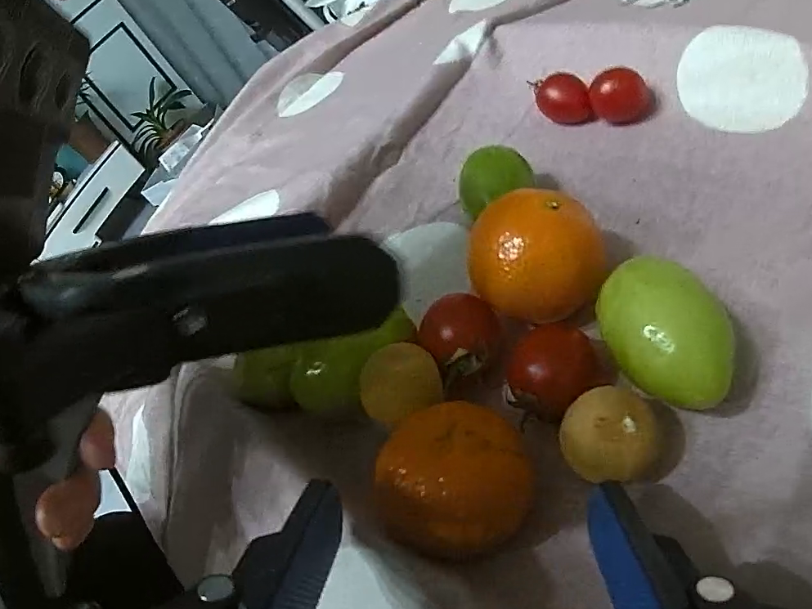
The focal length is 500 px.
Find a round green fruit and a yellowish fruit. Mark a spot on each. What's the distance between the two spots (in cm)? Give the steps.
Round green fruit: pixel (665, 329), depth ≈ 12.4 cm
Yellowish fruit: pixel (611, 428), depth ≈ 12.5 cm
Difference in the image plane ≈ 3.0 cm
Depth difference = 12.5 − 12.4 = 0.1 cm
Distance = √(difference in the image plane² + depth difference²) = √(3.0² + 0.1²) = 3.0 cm
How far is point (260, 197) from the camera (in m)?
0.327
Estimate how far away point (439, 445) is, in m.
0.125
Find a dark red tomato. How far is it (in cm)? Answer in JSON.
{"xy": [620, 92], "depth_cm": 21.0}
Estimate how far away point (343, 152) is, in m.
0.315
